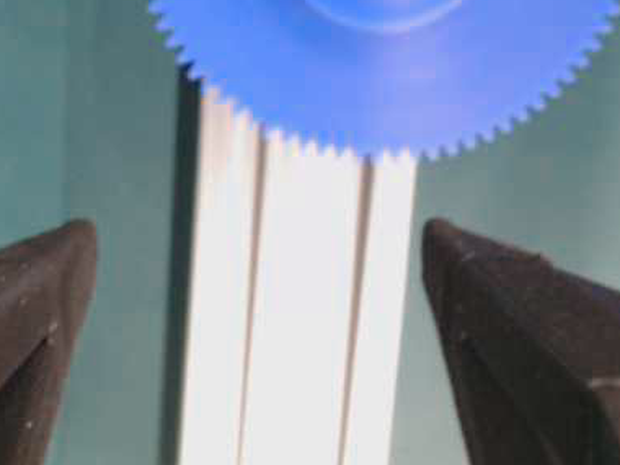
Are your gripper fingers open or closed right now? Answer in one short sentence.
My gripper fingers are open.
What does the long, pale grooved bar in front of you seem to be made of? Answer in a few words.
Silvery metal, probably aluminium
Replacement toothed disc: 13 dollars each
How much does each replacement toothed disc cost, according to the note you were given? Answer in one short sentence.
Each replacement toothed disc costs 13 dollars.
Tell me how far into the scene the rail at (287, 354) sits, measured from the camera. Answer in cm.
33.6cm
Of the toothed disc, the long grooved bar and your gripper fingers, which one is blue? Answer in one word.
Disc
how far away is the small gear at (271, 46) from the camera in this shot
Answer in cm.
25.2cm
